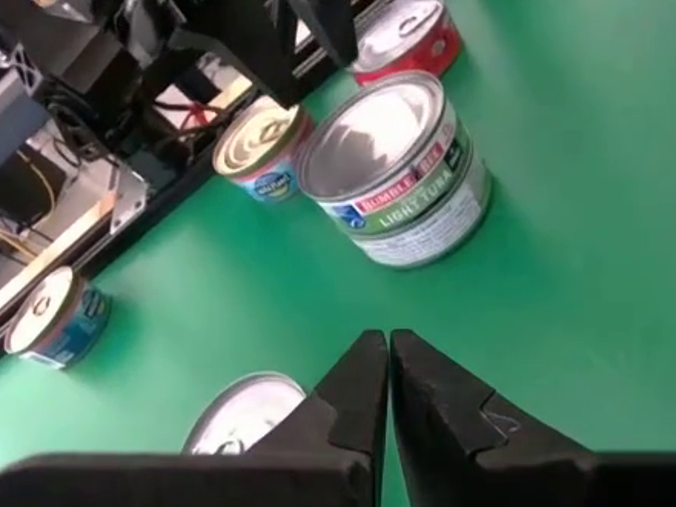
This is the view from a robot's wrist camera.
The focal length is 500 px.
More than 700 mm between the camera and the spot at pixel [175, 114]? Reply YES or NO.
NO

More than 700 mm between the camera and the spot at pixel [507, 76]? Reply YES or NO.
NO

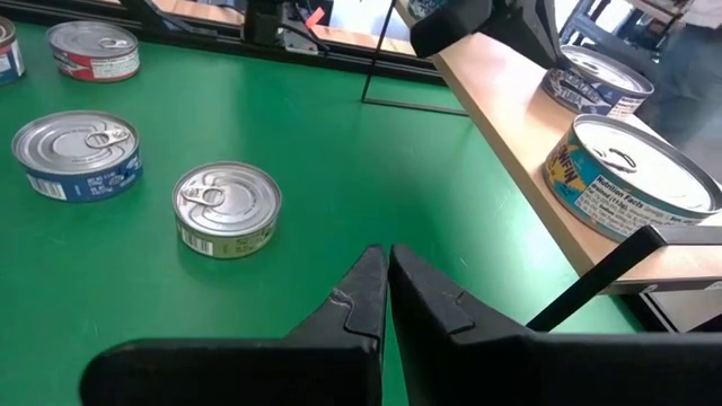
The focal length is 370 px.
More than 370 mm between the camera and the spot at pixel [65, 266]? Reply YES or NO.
NO

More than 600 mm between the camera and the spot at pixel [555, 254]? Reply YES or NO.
NO

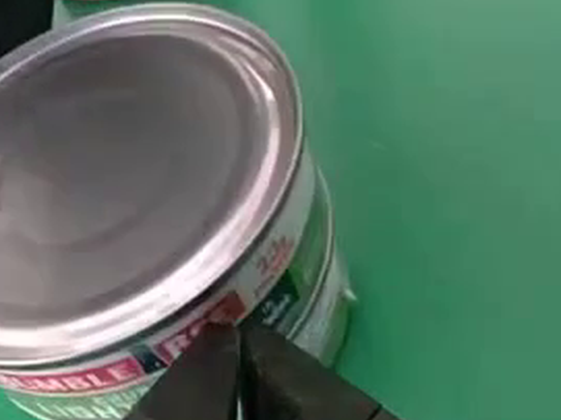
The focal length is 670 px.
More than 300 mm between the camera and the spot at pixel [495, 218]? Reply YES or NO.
NO

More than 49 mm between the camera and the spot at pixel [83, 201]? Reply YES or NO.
YES

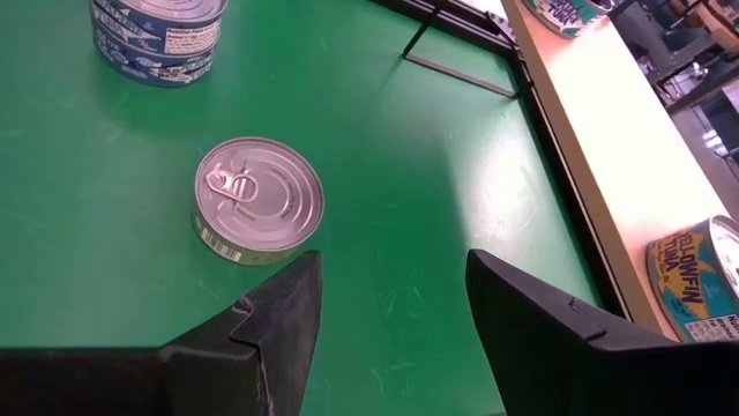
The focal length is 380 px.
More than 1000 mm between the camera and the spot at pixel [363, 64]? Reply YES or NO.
NO

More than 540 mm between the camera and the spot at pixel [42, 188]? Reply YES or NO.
NO

